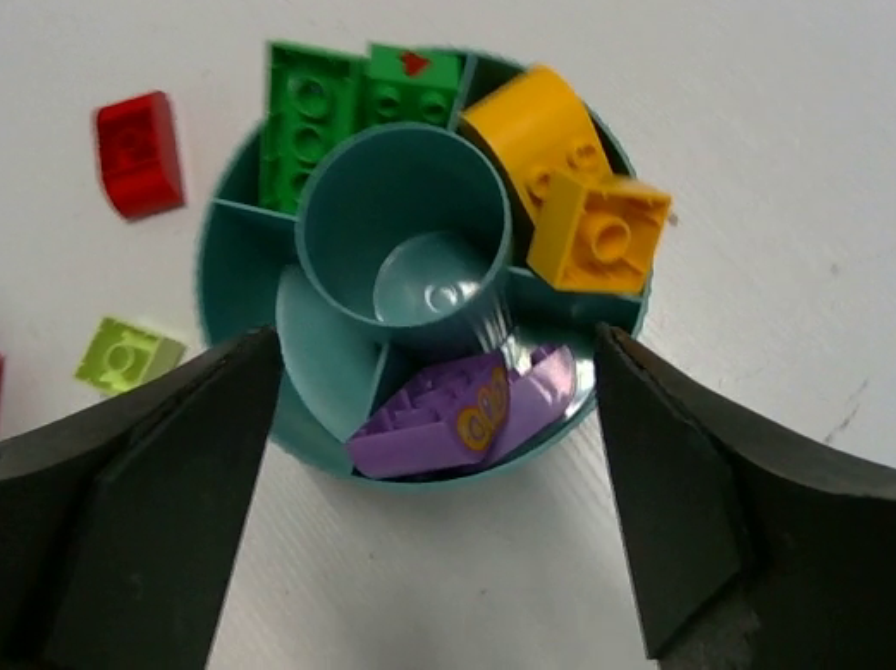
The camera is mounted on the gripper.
**If you widened the canvas to add room next to the purple lego at 448,413 on the side away from the lime lego at 128,356, which edge would you extend, right or left?
1: left 2: right**
2

**Scanning the image right to left, which of the lime lego at 128,356 or the purple lego at 448,413 would the arm reach last?
1: the purple lego 2: the lime lego**
2

